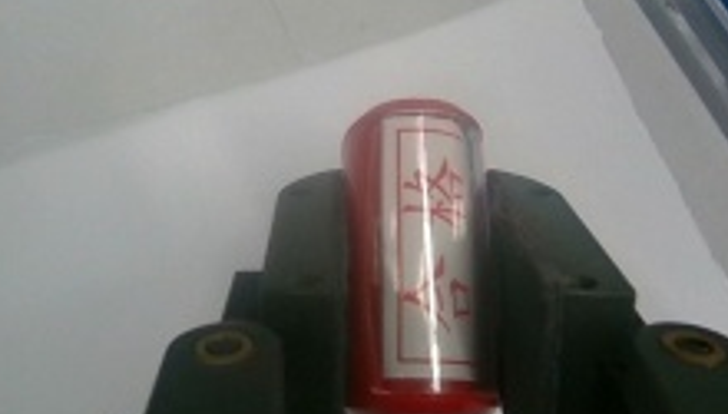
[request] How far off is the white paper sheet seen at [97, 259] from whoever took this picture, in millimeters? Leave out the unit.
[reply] 135
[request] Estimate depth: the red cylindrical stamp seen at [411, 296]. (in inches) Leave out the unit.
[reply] 3.4
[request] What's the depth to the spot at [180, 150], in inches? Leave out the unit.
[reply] 5.6
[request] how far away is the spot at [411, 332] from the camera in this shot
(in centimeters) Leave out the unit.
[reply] 8.5
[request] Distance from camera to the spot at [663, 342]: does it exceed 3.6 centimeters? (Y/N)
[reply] Y
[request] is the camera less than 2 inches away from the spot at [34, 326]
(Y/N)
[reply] N
